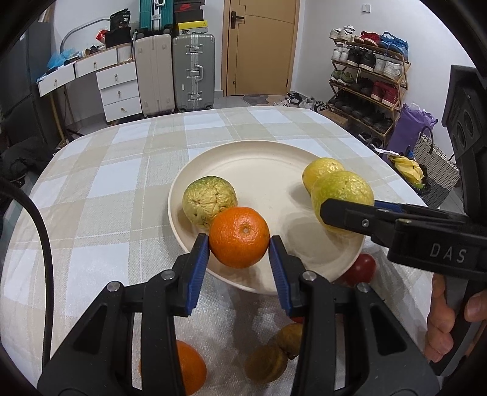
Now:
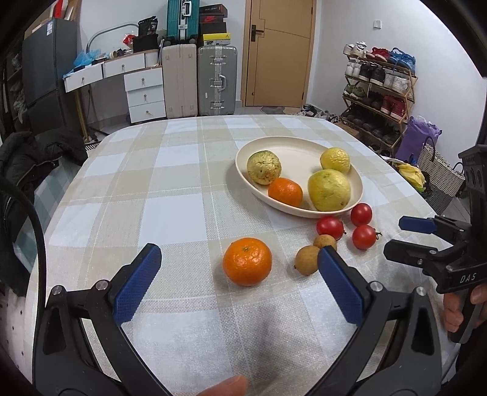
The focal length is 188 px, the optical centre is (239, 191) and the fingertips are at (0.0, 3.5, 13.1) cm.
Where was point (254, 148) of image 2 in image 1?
[208, 162]
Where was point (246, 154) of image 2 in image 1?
[190, 176]
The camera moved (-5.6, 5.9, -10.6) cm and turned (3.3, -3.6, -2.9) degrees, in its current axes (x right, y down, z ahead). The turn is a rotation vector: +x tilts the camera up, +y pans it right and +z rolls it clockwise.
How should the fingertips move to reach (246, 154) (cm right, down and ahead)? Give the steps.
In image 1: (190, 176)
Lens distortion: small
Corrected for the turn = (190, 176) rotated by (-3.3, 3.6, 2.9) degrees = (203, 185)
Disparity in x = 203 - 246 = -43 px
Pixels from centre = 203 - 239 = -36 px
Depth = (focal length × move right - pixels from centre × move ahead) / disparity = (188 × (-5.6) - (-36) × (-10.6)) / (-43) = (-1052.8 - 381.6) / (-43) = -1434.4 / (-43) = 33.4 cm
Right of the camera ≈ 1.3 cm
Down from the camera ≈ -6.7 cm
From the fingertips = (right, down, depth) - fingertips = (1.3, -6.7, 33.4) - (0.0, 3.5, 13.1) = (1.3, -10.2, 20.3) cm
Would the fingertips close on that exact spot? no
